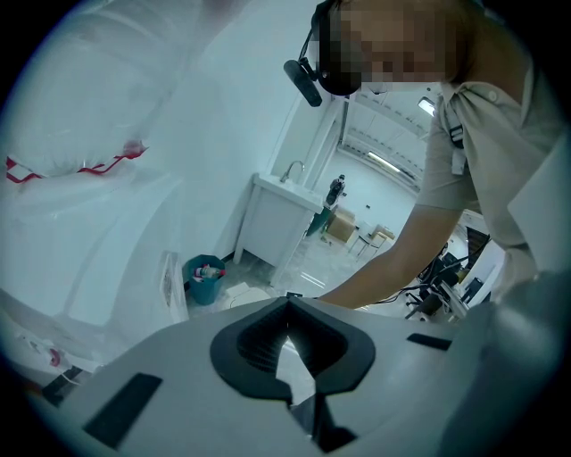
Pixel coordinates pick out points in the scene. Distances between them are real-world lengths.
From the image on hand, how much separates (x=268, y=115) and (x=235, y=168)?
14.58 inches

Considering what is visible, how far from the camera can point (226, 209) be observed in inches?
32.65

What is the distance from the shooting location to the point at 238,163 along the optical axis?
70.2 cm

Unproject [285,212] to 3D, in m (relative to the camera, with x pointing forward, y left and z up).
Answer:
(0.974, 0.004, 0.121)

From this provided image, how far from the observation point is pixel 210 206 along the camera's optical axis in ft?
2.227

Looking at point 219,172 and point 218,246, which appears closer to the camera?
point 219,172

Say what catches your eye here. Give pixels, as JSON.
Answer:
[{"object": "distant teal waste basket", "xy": [206, 283]}]

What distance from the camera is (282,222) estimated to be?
1.008 metres

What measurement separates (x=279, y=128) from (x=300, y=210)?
2.024 feet

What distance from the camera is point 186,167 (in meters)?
0.426

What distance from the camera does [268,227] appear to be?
104.9 cm

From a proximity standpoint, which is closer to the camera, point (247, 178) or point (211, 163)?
point (211, 163)

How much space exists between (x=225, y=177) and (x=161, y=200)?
1.156 feet

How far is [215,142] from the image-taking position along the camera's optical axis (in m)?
0.477

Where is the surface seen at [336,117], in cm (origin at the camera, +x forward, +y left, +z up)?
(262.7, -126.0, 276.2)

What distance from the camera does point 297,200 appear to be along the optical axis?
897 millimetres

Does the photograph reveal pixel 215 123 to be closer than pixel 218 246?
Yes

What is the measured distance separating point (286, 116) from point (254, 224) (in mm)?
858
